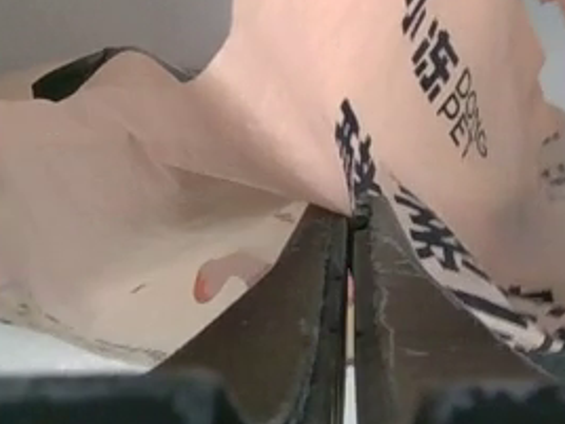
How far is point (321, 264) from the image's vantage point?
110 mm

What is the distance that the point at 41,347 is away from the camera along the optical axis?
0.998 feet

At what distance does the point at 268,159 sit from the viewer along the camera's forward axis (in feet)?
0.455

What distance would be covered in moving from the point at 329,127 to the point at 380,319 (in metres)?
0.061

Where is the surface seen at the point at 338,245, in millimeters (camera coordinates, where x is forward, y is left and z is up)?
(120, -8, -4)

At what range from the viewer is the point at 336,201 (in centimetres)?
14.0

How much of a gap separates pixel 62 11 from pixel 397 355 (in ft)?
0.832

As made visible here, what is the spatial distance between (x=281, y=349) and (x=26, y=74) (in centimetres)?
23.7

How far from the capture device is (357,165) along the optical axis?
156 mm

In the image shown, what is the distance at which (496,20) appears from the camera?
19.9 centimetres

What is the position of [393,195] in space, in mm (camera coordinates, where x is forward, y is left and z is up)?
(171, -21, 3)

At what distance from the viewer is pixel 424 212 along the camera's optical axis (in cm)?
18.3

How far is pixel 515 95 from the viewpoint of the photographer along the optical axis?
0.216m

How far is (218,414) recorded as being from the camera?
3.8 cm

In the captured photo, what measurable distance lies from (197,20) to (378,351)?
0.877ft

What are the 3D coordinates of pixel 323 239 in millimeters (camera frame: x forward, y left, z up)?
(121, -6, -3)
